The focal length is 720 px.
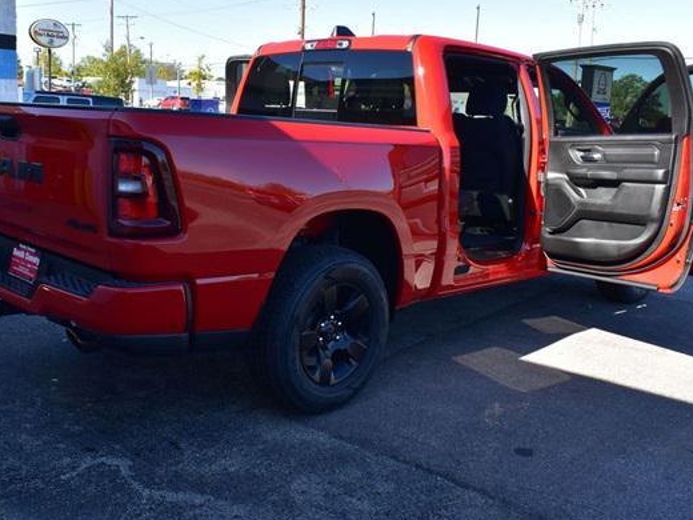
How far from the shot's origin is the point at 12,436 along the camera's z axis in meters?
3.32

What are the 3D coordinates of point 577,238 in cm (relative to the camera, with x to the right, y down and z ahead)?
(152, -15, 481)

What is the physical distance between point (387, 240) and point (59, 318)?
1.84 meters

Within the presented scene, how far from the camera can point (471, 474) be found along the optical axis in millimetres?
3218

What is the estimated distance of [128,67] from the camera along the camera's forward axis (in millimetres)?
50134

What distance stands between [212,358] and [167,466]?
1.38 metres

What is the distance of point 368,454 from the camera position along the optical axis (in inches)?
132

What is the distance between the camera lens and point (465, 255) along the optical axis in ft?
14.8

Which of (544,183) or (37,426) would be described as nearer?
(37,426)

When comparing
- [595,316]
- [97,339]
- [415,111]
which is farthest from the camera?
[595,316]

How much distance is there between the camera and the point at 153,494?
292 cm

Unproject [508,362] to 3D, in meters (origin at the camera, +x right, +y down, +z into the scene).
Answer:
(1.04, 0.66, 4.72)

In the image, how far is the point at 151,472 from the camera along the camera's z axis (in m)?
3.08

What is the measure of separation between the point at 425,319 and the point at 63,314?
125 inches

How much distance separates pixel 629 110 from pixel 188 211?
3.53 metres

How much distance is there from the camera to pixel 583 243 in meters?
4.78

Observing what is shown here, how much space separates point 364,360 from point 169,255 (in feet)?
4.61

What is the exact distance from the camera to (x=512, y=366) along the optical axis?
15.2 ft

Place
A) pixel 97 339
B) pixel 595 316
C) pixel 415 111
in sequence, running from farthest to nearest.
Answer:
pixel 595 316, pixel 415 111, pixel 97 339

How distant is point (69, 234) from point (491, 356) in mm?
2874

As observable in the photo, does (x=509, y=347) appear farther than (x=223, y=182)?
Yes

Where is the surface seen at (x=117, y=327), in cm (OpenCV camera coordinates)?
(-92, 27, 286)

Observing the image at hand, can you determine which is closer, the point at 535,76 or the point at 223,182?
the point at 223,182
